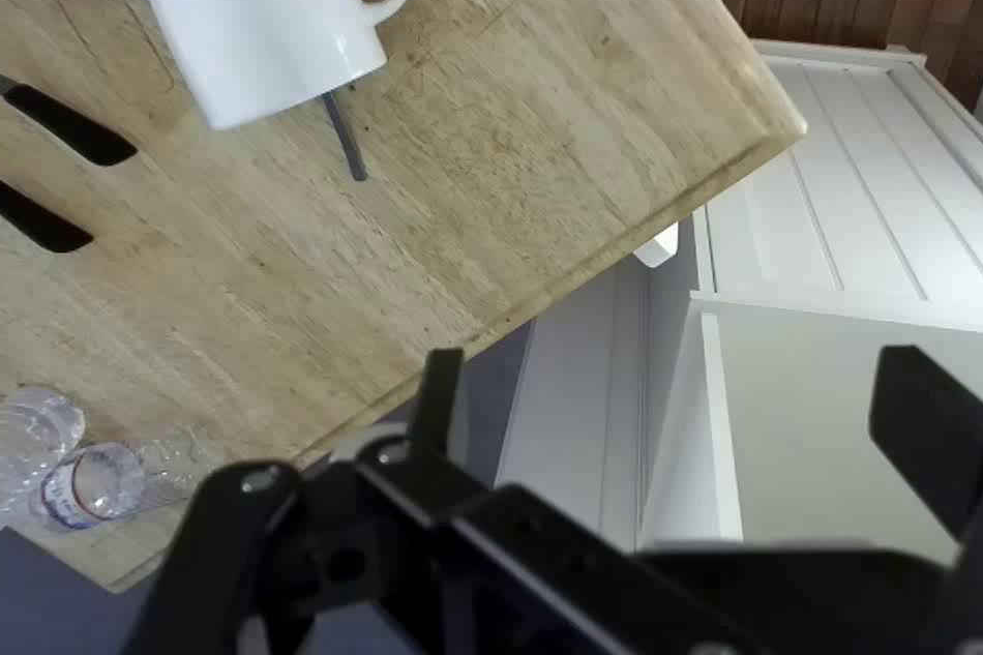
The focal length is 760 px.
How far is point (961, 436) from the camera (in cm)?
12.4
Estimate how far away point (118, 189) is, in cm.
49.9
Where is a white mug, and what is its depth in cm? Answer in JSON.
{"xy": [266, 17], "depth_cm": 34.2}
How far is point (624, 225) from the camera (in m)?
0.464
